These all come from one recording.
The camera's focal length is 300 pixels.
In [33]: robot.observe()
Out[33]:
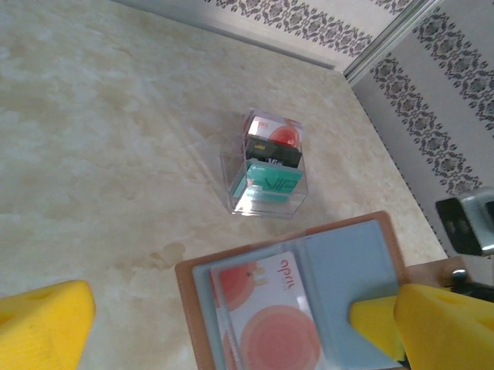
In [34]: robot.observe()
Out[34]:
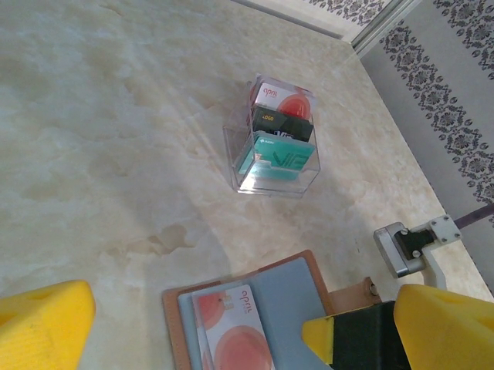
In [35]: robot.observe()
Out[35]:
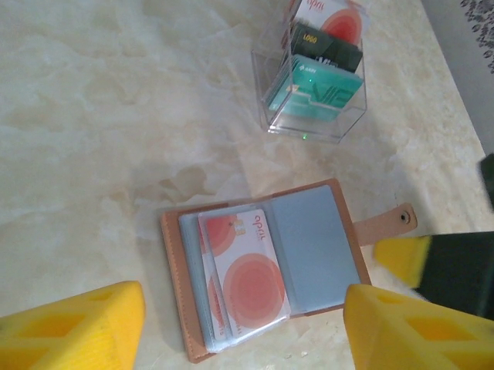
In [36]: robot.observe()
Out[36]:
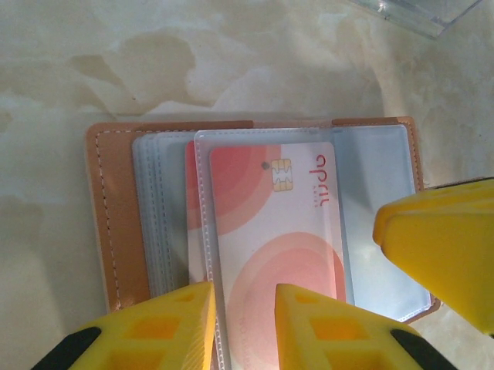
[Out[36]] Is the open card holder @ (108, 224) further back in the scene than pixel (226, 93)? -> no
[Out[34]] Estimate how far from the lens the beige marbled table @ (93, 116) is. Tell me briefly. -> The beige marbled table @ (93, 116) sits 12.0 inches from the camera.
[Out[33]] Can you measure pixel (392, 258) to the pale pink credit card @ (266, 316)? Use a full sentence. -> The estimated distance from the pale pink credit card @ (266, 316) to pixel (392, 258) is 3.7 inches.
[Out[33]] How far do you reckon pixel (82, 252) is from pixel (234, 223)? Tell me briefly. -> Pixel (82, 252) and pixel (234, 223) sit about 7.0 inches from each other.
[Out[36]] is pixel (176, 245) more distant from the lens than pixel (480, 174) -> no
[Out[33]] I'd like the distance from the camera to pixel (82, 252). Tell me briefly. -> Judging by eye, pixel (82, 252) is 11.1 inches from the camera.
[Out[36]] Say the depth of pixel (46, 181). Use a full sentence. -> Seen from the camera, pixel (46, 181) lies at a depth of 3.4 inches.
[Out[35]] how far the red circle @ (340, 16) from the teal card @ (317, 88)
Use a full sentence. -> Measured in 3D, the distance from the red circle @ (340, 16) to the teal card @ (317, 88) is 2.9 inches.
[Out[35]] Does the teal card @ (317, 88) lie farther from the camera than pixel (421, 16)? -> no
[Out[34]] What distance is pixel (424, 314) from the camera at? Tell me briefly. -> The depth at pixel (424, 314) is 3.2 inches.
